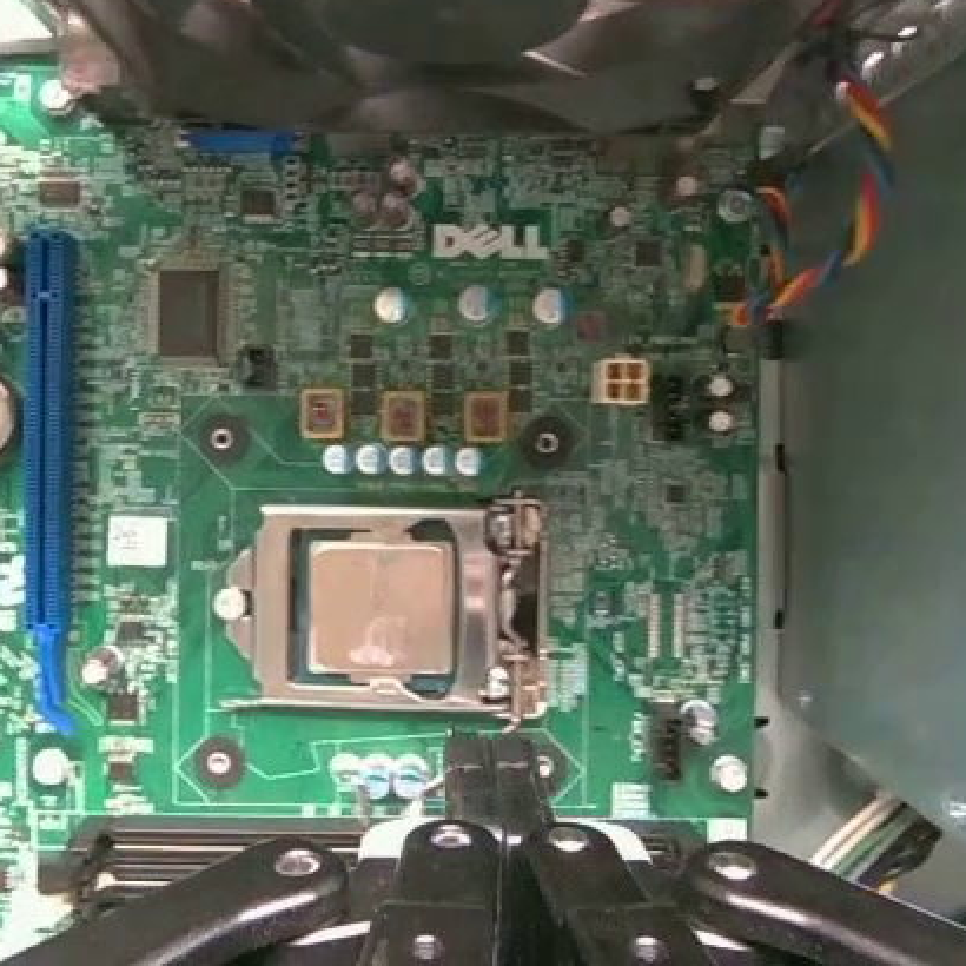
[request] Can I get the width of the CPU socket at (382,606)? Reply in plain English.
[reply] Something like 4.6cm.
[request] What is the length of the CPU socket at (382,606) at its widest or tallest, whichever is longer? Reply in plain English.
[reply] Roughly 6.7cm.
